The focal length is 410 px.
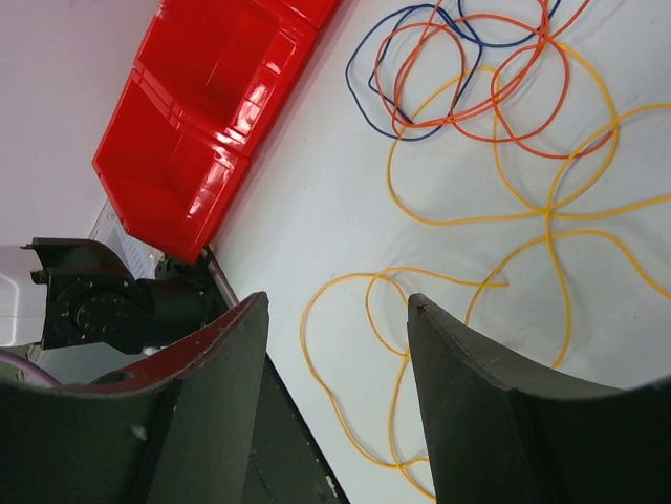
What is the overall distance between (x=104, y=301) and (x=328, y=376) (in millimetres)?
176

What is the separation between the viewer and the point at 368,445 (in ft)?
0.907

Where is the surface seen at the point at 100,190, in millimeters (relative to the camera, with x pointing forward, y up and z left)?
(600, 95, 354)

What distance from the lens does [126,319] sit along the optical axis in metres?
0.321

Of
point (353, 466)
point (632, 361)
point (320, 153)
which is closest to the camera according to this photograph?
point (632, 361)

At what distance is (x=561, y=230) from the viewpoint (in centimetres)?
22.0

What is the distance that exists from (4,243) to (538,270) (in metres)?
0.682

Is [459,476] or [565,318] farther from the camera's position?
[565,318]

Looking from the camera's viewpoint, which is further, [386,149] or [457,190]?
[386,149]

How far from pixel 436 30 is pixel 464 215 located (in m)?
0.138

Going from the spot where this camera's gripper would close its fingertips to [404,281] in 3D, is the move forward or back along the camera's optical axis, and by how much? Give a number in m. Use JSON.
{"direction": "forward", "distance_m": 0.128}

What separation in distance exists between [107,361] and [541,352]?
520 mm

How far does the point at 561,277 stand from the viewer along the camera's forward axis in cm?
21.6

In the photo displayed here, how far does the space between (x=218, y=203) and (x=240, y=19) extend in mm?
219

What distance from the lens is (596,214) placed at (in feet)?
0.691

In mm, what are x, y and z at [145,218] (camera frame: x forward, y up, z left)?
(404, 36, 193)

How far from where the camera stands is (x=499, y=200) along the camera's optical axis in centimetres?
24.4

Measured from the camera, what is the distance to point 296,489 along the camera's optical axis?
30.8 centimetres

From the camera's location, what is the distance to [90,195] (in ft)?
1.958

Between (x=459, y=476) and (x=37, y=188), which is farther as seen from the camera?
(x=37, y=188)

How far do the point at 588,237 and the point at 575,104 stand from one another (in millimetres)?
75

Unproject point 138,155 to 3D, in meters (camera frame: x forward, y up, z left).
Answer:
(0.471, 0.114, 0.233)

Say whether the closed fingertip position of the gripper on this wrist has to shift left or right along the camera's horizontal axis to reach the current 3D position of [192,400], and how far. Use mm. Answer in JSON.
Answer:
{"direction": "left", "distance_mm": 26}

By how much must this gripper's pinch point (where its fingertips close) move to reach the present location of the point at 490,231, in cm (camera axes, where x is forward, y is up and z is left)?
(9.5, 3.1, -9.1)

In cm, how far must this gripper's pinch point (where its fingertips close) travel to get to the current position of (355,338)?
15.3

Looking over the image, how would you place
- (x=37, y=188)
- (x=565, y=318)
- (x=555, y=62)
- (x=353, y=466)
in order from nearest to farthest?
(x=565, y=318) < (x=555, y=62) < (x=353, y=466) < (x=37, y=188)

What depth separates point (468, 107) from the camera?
10.46 inches
